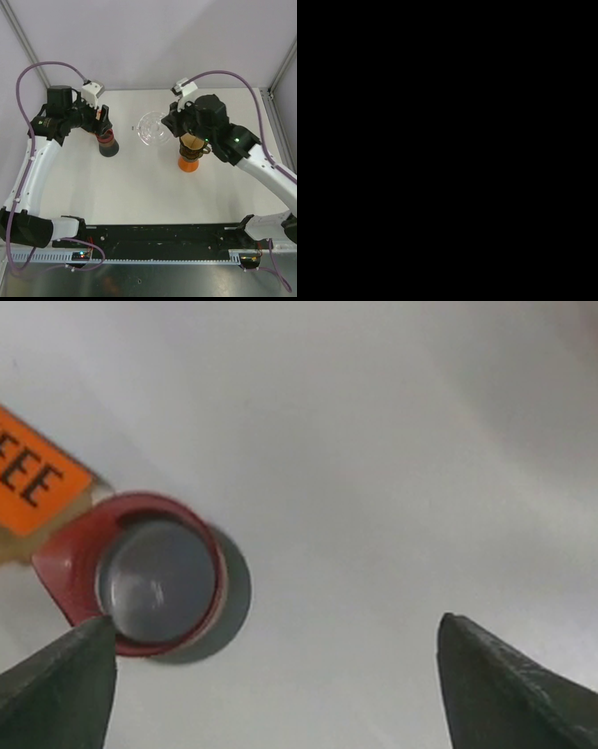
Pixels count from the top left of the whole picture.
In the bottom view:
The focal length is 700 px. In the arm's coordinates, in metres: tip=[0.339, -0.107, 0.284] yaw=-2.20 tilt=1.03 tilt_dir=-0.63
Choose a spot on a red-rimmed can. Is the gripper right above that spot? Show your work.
Red-rimmed can: pixel (156, 585)
Spot straight below the gripper: (284, 641)
Offset right in the image ≈ -0.074 m
Offset up in the image ≈ 0.033 m
Image right, in the arm's axes = (cos(yaw), sin(yaw)) = (cos(-2.20), sin(-2.20)) = (-0.589, -0.808)
Image up, in the arm's axes = (-sin(yaw), cos(yaw)) = (0.808, -0.589)
Move = offset right × image right + offset up × image up = -0.074 × (-0.589, -0.808) + 0.033 × (0.808, -0.589) = (0.070, 0.040) m
Goal = tip + move = (0.339, -0.107) + (0.070, 0.040) = (0.409, -0.067) m
Length of the move = √(0.070² + 0.040²) = 0.081 m
Lined up (within 0.02 m)? 0.081 ≥ 0.02, so no
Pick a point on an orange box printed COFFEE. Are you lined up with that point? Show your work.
Orange box printed COFFEE: pixel (4, 471)
Spot straight below the gripper: (284, 641)
Offset right in the image ≈ -0.150 m
Offset up in the image ≈ 0.092 m
Image right, in the arm's axes = (cos(yaw), sin(yaw)) = (cos(-2.20), sin(-2.20)) = (-0.589, -0.808)
Image up, in the arm's axes = (-sin(yaw), cos(yaw)) = (0.808, -0.589)
Move = offset right × image right + offset up × image up = -0.150 × (-0.589, -0.808) + 0.092 × (0.808, -0.589) = (0.163, 0.067) m
Goal = tip + move = (0.339, -0.107) + (0.163, 0.067) = (0.502, -0.040) m
Length of the move = √(0.163² + 0.067²) = 0.176 m
Lined up (within 0.02 m)? 0.176 ≥ 0.02, so no
